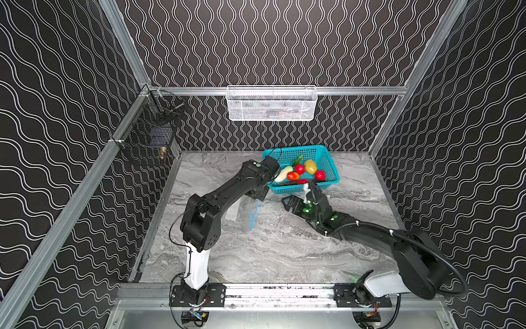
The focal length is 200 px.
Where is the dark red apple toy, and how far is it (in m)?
(300, 169), 1.078 m
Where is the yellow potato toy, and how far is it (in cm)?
(310, 166), 110.3 cm
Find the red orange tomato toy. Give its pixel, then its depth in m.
(292, 176), 1.045 m
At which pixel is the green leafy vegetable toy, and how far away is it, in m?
(297, 161), 1.116 m
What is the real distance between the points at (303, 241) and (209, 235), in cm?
51.6
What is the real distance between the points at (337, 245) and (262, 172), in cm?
51.5
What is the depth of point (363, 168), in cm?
115.6
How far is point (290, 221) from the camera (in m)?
0.954
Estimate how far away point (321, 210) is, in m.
0.672
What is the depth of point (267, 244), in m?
0.886
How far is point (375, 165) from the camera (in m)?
1.239
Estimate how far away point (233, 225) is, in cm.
94.2
